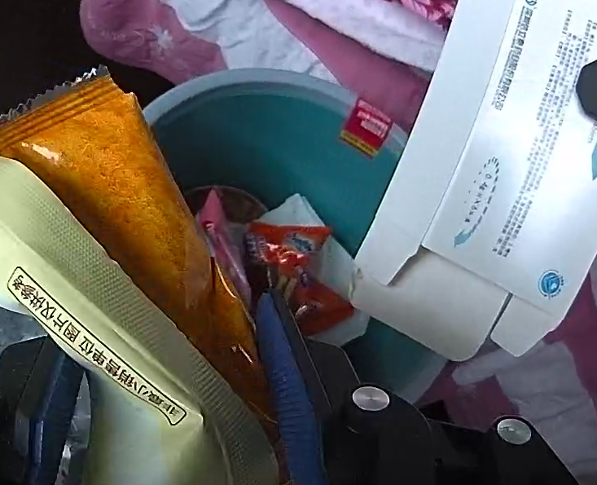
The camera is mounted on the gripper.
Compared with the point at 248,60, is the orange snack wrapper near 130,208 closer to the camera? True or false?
true
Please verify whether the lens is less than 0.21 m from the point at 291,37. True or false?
false
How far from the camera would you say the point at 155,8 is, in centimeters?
52.2 cm
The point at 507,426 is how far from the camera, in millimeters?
80 mm
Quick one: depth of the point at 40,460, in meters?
0.067 m
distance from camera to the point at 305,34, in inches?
15.5 in
